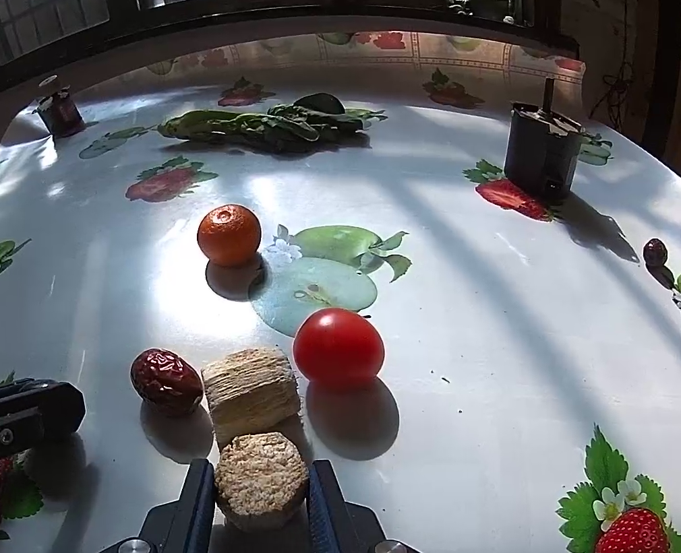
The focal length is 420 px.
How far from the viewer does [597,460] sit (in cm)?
12.8

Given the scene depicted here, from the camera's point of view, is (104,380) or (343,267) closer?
(104,380)

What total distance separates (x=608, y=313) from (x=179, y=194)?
0.289 m

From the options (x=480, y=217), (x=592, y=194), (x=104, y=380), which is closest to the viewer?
(x=104, y=380)

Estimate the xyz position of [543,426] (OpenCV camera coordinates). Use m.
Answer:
(0.082, 0.053, 0.141)

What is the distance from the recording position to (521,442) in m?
0.136

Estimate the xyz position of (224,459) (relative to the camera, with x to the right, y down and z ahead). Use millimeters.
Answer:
(-34, 54, 111)

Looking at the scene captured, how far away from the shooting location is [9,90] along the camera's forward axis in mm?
1046

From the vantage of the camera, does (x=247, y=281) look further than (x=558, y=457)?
Yes

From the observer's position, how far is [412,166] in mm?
316

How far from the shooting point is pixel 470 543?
10.7cm

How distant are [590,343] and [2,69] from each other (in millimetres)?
1918

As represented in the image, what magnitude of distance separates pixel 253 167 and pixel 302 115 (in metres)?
0.076

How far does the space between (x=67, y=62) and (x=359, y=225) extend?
1.370 metres

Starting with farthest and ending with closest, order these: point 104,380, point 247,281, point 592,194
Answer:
point 592,194, point 247,281, point 104,380

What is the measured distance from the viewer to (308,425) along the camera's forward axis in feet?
0.461

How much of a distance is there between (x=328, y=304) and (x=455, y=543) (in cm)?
11.7

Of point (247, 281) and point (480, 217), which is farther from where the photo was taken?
point (480, 217)

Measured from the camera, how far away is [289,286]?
7.90 inches

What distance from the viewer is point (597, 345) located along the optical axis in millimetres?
175

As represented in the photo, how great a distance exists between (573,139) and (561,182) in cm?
3.6

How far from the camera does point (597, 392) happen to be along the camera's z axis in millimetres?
154

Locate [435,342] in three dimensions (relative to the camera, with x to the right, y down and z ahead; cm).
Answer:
(4.1, 2.7, 17.3)
